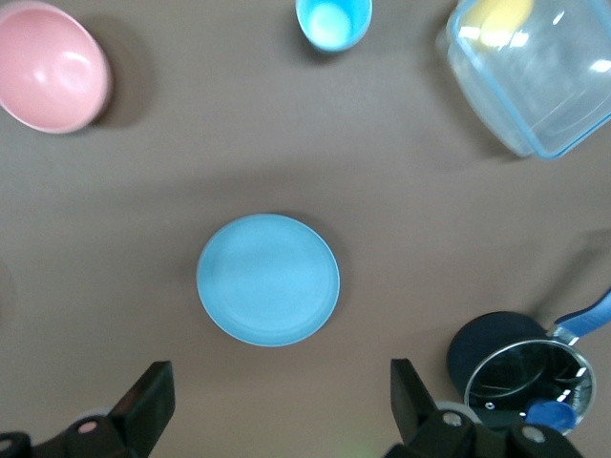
In the photo, the blue plate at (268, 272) is found to the left of the gripper.
The forward offset of the blue plate from the gripper's fingertips along the gripper's pointing direction is 36.9 cm.
